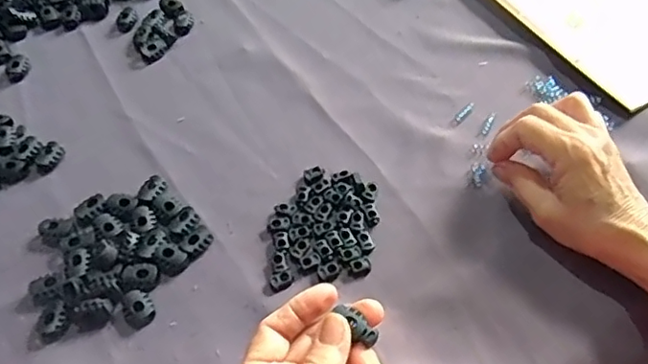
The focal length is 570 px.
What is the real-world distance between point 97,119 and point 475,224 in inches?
11.99

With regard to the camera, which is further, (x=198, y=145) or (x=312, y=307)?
(x=198, y=145)

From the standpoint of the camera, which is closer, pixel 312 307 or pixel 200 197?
pixel 312 307

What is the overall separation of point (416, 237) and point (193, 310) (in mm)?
153

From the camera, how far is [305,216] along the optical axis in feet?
1.300

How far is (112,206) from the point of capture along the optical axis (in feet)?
1.348

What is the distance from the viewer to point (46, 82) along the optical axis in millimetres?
492

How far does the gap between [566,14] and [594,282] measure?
0.264m

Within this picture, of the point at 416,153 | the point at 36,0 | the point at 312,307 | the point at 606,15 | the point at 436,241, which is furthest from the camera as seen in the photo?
the point at 36,0

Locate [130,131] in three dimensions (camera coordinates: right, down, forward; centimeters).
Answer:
(-14.8, -3.9, 45.7)

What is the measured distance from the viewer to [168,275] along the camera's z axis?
1.250 feet

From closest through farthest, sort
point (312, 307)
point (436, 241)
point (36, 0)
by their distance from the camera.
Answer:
point (312, 307) < point (436, 241) < point (36, 0)

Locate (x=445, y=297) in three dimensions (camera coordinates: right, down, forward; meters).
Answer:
(0.077, 0.073, 0.352)

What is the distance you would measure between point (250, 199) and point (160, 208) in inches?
2.40

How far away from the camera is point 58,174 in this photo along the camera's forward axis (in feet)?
1.432

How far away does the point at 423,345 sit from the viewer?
0.335 meters

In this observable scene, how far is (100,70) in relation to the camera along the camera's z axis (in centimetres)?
49.9

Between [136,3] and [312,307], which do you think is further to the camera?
[136,3]

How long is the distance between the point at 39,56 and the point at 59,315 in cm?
25.2

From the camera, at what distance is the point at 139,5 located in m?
0.536

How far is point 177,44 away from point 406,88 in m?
0.206

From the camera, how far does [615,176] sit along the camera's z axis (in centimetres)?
33.6

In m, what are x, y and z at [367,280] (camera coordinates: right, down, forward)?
(0.029, 0.064, 0.367)
